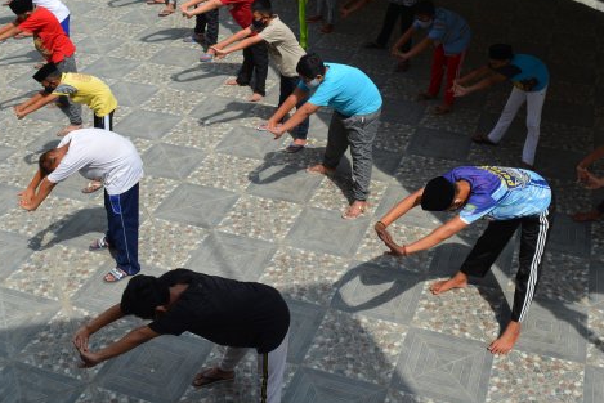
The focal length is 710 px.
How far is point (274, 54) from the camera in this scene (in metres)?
8.35

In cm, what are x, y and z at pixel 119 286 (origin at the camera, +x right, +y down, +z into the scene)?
(-162, 75, 642)

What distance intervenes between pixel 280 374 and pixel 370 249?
2354 mm

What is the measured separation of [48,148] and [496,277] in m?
5.37

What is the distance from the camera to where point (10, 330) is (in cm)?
603

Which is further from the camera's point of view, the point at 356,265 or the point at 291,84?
the point at 291,84

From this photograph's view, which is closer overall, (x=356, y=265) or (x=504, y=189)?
(x=504, y=189)

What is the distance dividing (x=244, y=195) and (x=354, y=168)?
1257 millimetres

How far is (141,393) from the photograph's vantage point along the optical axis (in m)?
5.41

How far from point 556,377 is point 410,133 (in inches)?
156

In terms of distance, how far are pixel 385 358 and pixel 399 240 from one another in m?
1.60

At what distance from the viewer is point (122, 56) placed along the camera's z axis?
35.5ft

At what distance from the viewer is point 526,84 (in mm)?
7387

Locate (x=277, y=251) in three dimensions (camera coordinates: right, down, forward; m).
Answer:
(-0.23, 0.47, 6.76)

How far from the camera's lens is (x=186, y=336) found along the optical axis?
5.87m

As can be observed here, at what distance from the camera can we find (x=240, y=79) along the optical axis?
9780 millimetres

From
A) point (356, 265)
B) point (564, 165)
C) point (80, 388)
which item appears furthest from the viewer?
point (564, 165)

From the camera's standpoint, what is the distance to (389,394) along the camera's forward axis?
531cm

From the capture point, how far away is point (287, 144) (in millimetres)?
8517

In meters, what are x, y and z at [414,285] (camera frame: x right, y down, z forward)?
(1.00, 0.74, 6.32)

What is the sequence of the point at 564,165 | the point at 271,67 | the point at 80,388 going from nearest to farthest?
1. the point at 80,388
2. the point at 564,165
3. the point at 271,67

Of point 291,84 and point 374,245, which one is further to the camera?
point 291,84

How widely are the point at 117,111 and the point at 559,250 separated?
18.7 feet
